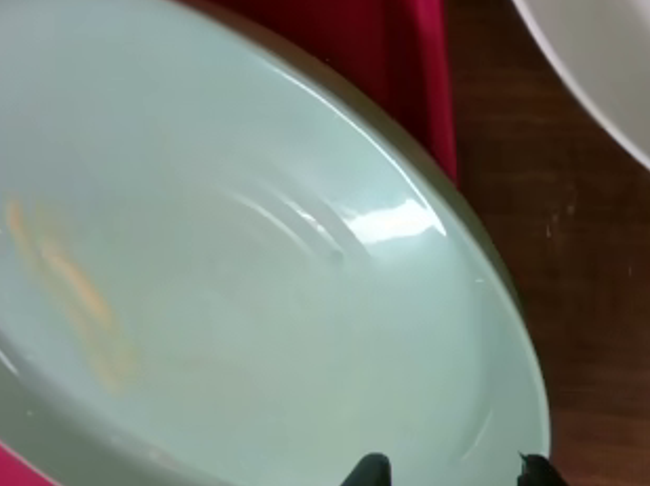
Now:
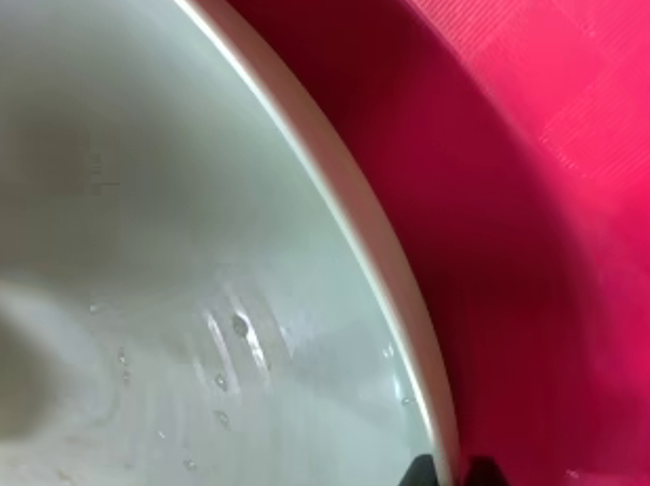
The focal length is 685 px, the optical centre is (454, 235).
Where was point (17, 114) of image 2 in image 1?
out of view
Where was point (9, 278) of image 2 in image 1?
out of view
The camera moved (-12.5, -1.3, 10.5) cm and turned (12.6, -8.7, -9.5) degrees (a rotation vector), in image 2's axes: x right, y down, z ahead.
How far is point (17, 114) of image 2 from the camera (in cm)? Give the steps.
Match in image 1: out of view, so can't triangulate
Depth ≈ 10.9 cm
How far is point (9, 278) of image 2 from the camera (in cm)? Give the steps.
Match in image 1: out of view, so can't triangulate
Depth ≈ 12.3 cm
